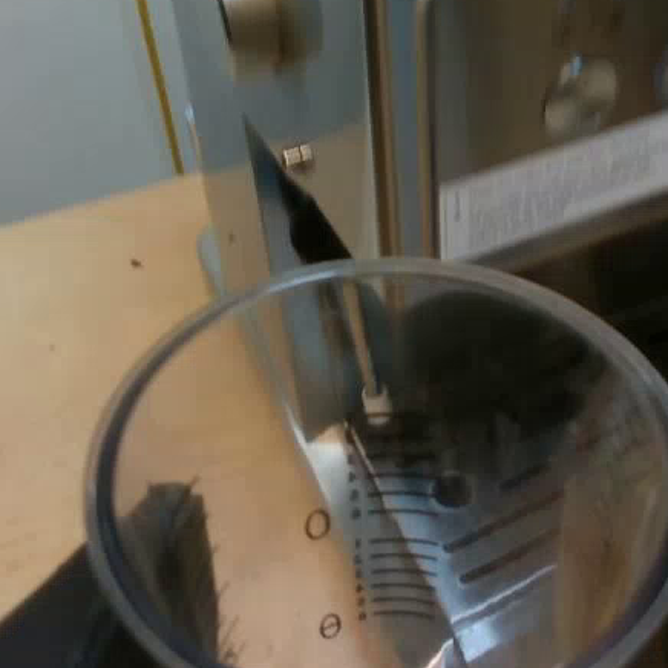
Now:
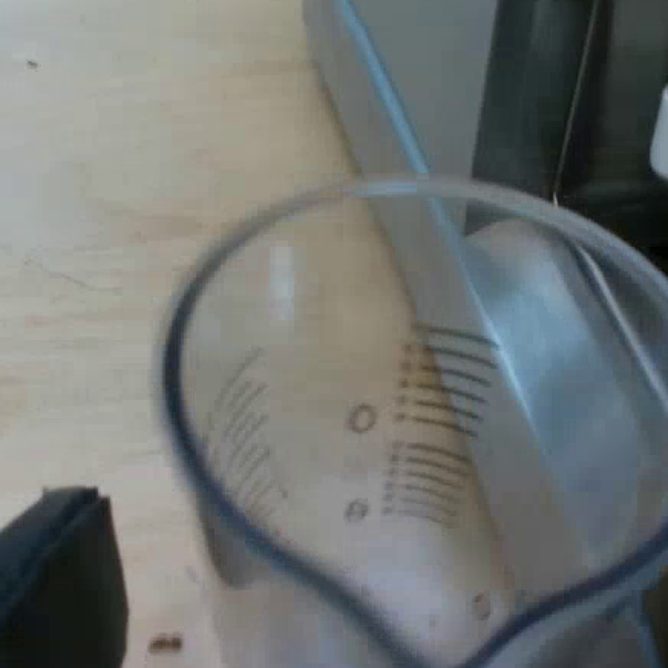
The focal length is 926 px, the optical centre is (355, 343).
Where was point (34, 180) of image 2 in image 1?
[74, 428]
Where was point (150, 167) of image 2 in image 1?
hidden
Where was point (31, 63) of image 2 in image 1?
[49, 346]
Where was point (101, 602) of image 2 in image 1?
on the gripper
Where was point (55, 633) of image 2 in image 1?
on the gripper
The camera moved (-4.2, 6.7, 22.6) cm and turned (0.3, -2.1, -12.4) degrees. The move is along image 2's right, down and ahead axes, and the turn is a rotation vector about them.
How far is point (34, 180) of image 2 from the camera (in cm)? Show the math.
Same point in image 1: (74, 428)
Lens distortion: small
Corrected for the turn = (74, 428) rotated by (-0.3, 2.1, 12.4) degrees = (98, 374)
Parallax in y = 374 - 180 = 194 px
Pixels from centre = 374 - 343 = 31 px
Depth = (focal length · move down - pixels from centre · move ahead) / parallax = (926 · 6.7 - 31 · 22.6) / 194 = (6204.2 - 700.6) / 194 = 5503.6 / 194 = 28.4 cm
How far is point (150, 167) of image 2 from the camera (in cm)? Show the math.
Same point in image 1: hidden, so can't triangulate
Estimated depth ≈ 29.4 cm
